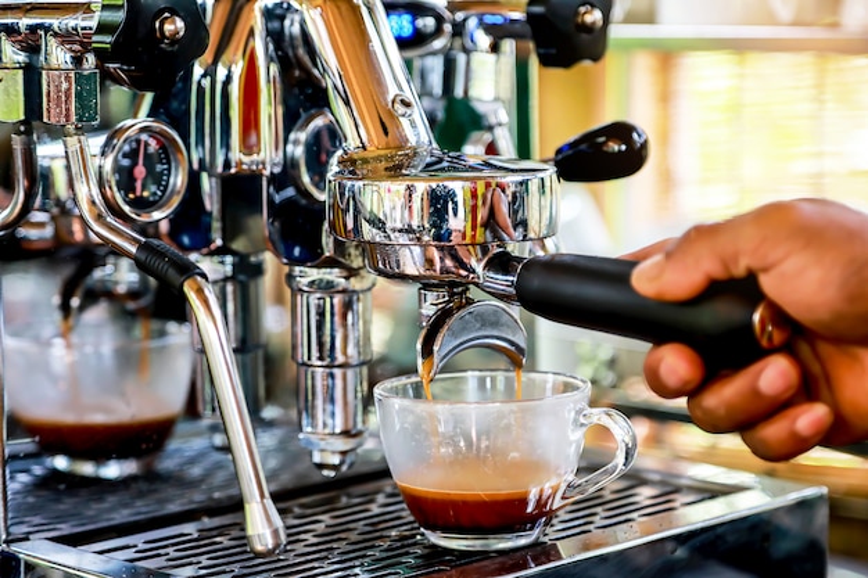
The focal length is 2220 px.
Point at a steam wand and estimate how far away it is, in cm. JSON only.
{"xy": [208, 329], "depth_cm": 86.2}
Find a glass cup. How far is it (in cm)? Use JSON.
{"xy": [492, 453], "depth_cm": 92.5}
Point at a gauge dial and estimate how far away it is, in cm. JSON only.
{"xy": [143, 169], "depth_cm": 96.4}
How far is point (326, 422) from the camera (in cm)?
99.5
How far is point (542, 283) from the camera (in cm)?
81.4
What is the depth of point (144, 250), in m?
0.88
